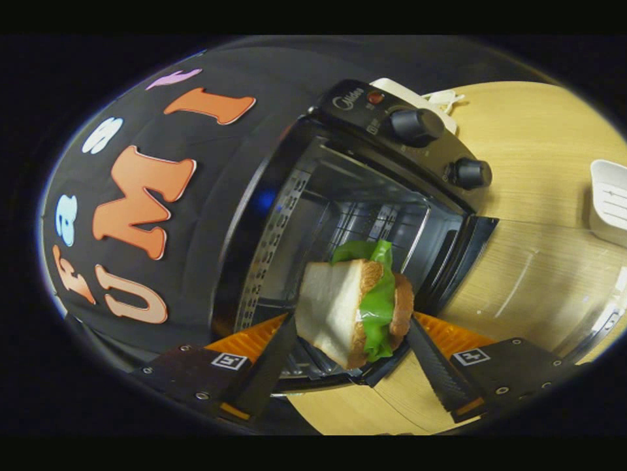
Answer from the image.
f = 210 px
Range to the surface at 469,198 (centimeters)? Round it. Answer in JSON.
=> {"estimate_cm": 14}
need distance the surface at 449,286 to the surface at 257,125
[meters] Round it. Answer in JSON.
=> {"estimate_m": 0.61}
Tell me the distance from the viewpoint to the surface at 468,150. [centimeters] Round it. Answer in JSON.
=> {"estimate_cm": 13}
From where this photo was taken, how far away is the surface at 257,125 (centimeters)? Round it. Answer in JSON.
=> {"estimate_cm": 51}
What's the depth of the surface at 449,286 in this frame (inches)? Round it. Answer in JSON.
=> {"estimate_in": 6}
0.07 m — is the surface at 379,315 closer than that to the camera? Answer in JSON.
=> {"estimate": false}
